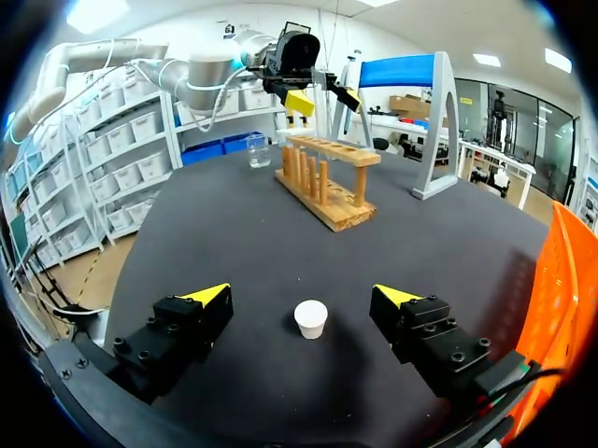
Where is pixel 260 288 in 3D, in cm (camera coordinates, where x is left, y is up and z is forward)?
(3.9, -6.5, 17.0)

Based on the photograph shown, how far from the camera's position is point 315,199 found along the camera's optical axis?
0.282m

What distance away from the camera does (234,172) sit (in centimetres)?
50.0

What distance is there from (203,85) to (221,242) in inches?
13.04

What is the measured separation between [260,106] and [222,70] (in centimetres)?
156.3

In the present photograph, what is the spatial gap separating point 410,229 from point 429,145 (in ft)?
0.502

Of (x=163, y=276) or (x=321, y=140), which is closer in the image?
(x=163, y=276)

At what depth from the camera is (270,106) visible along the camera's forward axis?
1.687 metres

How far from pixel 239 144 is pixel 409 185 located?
1680 millimetres

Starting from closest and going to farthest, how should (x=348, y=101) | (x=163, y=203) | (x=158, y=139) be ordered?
(x=348, y=101), (x=163, y=203), (x=158, y=139)

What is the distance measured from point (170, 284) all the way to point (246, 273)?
0.298 feet

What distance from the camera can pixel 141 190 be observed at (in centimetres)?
169.3

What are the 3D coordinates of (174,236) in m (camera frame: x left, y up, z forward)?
(0.194, -0.028, 0.250)

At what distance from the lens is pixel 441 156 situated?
2895mm

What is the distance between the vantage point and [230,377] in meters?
0.096

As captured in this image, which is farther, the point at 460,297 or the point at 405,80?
the point at 405,80

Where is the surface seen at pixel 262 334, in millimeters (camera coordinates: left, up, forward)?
(31, -89, 129)

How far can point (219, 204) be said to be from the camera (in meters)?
0.329

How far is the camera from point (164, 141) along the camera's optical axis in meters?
1.754

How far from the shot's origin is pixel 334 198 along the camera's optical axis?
280 millimetres

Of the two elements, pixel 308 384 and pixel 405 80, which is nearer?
pixel 308 384

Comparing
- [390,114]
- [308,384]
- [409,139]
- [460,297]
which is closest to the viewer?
[308,384]

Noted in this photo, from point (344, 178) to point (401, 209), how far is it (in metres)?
0.152
